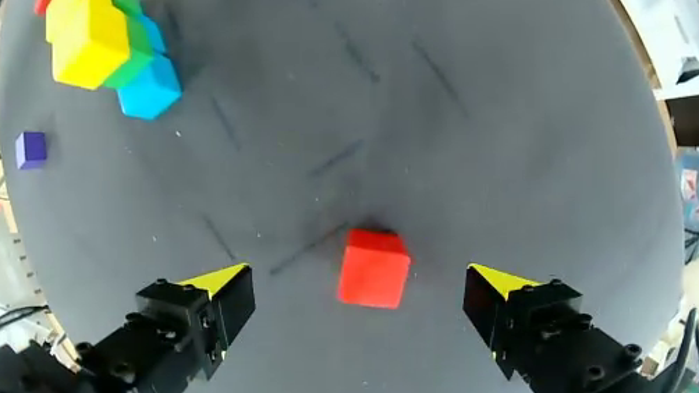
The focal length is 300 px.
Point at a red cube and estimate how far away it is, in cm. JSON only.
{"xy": [378, 259], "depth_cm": 13.1}
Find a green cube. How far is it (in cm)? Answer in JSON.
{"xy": [142, 50], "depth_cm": 11.5}
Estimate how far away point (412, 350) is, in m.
0.166
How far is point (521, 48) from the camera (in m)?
0.157
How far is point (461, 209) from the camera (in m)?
0.161
